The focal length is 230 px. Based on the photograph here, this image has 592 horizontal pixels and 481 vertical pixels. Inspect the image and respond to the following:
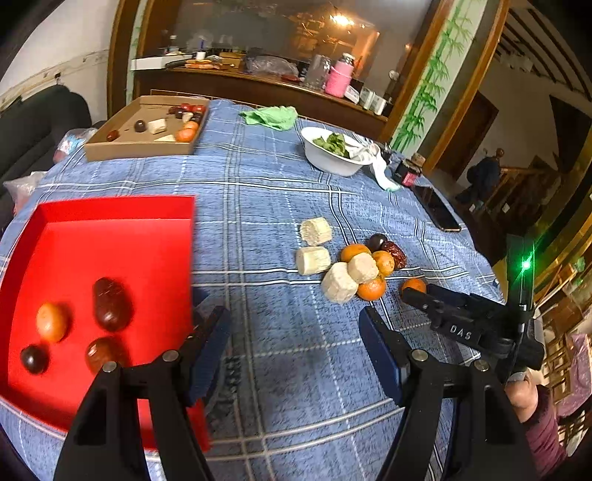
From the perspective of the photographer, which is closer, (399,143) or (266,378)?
(266,378)

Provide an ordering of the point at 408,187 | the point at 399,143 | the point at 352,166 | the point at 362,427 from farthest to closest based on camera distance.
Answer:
the point at 399,143, the point at 408,187, the point at 352,166, the point at 362,427

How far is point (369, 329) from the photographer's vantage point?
9.8 centimetres

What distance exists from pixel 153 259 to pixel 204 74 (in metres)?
0.868

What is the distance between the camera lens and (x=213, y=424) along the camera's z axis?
12.4 cm

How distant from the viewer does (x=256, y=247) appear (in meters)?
0.248

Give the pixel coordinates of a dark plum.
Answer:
(33,358)

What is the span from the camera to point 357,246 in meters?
0.257

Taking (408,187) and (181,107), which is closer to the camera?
(181,107)

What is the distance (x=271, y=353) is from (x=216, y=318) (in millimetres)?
99

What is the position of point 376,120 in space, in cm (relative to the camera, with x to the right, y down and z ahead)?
(32.2, -51.1, 75.7)

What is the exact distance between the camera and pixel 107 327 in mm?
129

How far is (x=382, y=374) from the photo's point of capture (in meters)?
0.076

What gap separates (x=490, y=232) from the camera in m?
2.216

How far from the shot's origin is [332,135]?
0.436 meters

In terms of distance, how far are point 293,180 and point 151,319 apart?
26.9cm

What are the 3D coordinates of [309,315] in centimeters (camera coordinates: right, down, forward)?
(1.4, 6.4, 21.4)

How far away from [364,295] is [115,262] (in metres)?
0.263

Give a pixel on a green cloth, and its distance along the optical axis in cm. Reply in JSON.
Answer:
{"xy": [272, 117], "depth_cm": 50.5}

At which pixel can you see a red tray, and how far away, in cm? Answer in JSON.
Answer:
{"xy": [111, 211], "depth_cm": 19.7}
